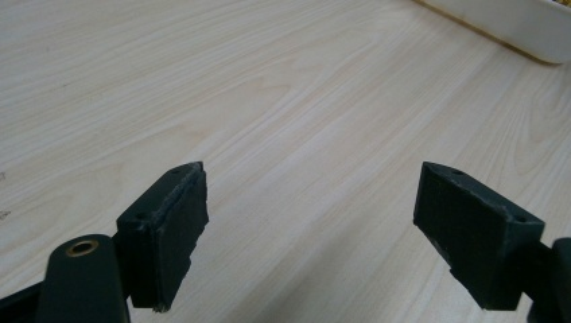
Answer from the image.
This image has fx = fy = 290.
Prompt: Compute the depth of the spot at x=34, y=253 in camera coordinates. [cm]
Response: 14.3

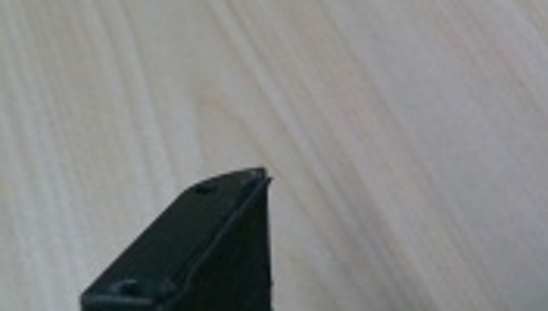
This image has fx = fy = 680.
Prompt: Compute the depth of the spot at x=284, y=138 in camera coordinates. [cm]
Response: 15.7

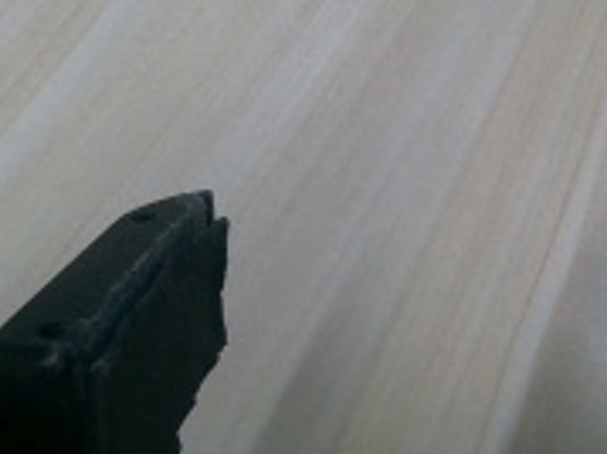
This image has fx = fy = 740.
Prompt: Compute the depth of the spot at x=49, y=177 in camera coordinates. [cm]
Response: 14.8

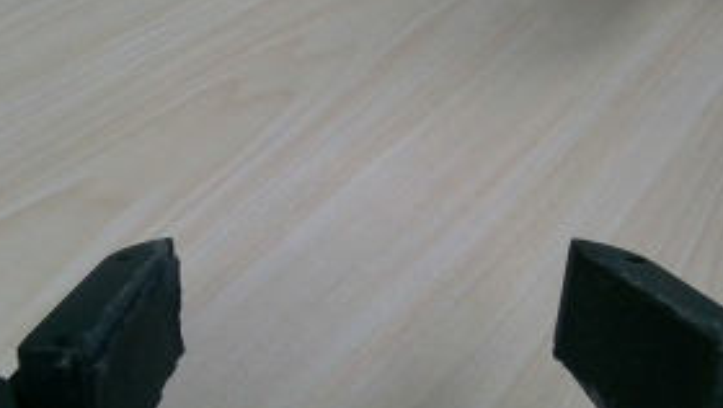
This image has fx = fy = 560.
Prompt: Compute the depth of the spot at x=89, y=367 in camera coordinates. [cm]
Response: 6.2

